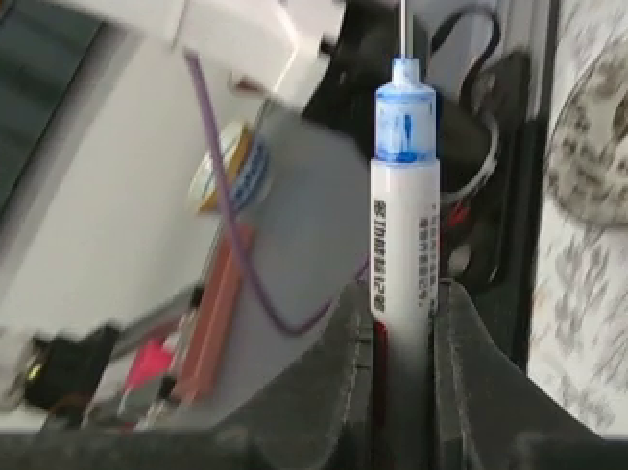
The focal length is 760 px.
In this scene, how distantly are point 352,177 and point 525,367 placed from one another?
344 mm

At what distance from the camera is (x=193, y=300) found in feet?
2.905

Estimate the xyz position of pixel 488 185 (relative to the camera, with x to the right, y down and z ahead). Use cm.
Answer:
(11.7, -3.3, 49.7)

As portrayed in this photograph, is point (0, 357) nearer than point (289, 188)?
No

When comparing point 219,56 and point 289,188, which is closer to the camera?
point 219,56

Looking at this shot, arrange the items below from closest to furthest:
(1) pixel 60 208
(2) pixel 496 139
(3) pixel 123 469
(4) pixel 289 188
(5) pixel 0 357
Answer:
(3) pixel 123 469, (2) pixel 496 139, (4) pixel 289 188, (5) pixel 0 357, (1) pixel 60 208

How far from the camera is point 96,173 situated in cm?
242.8

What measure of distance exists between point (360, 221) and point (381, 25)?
0.235 meters

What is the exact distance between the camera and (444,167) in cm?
49.4

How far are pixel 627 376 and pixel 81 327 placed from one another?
212.9 cm

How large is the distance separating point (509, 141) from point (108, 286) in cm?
200.1

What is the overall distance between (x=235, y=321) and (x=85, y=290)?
1.631m

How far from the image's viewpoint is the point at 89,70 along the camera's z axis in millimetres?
2507

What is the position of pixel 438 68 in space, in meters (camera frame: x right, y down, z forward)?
(0.112, -0.149, 0.661)

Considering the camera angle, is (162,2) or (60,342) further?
(60,342)

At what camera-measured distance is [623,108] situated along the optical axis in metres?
0.370

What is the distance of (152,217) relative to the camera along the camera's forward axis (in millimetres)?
2440

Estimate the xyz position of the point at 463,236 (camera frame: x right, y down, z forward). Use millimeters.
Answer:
(100, 1, 496)

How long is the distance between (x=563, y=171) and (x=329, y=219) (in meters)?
0.368

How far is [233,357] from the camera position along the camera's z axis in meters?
0.766

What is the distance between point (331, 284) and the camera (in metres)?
0.648

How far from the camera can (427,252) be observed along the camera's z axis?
0.124 meters

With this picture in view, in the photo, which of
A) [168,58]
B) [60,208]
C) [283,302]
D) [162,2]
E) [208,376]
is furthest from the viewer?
[168,58]
